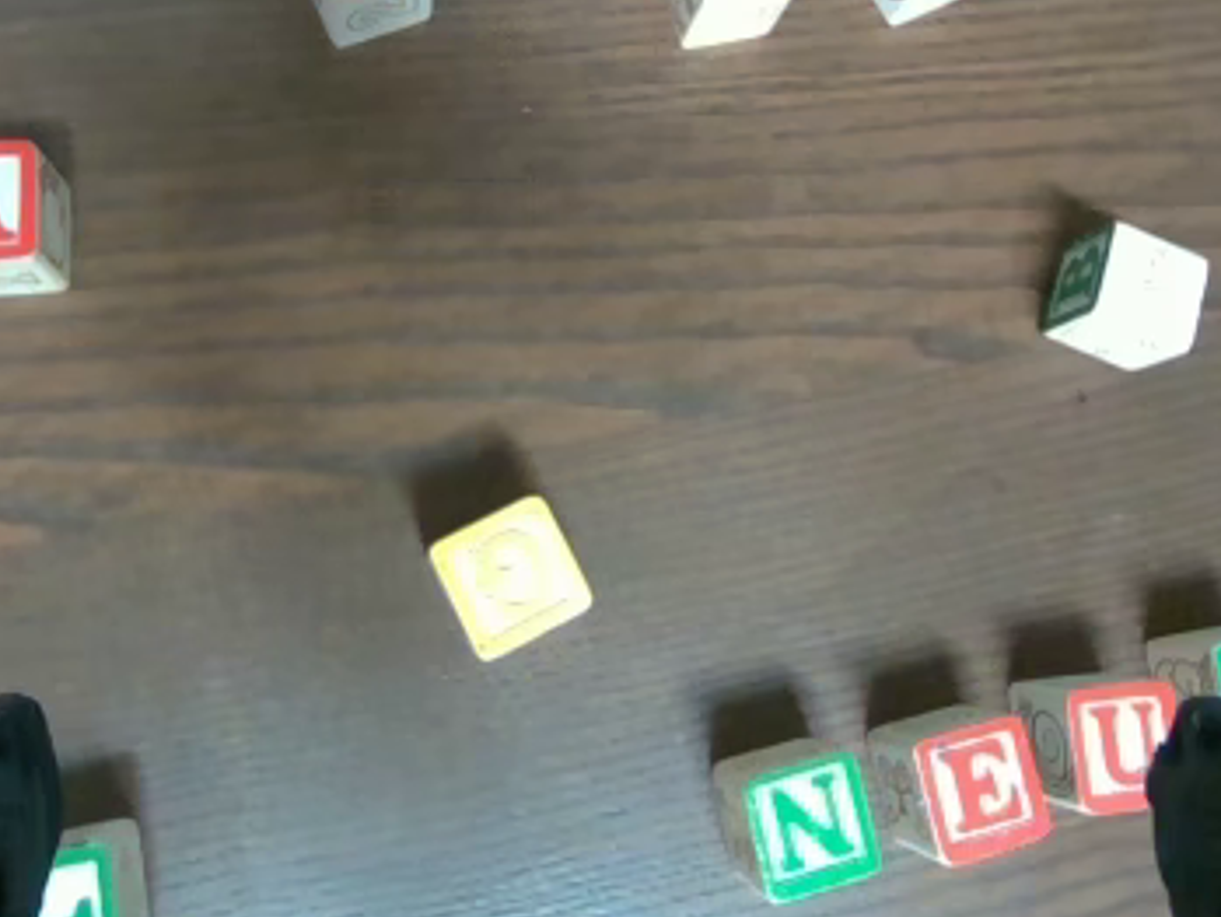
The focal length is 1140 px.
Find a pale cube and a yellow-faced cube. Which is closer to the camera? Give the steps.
Pale cube: pixel (1135, 278), depth ≈ 31.4 cm
Yellow-faced cube: pixel (512, 582), depth ≈ 27.0 cm
Depths: 27.0 < 31.4
Answer: yellow-faced cube
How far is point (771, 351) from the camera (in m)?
0.325
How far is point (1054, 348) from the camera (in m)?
0.340
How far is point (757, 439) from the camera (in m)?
0.319
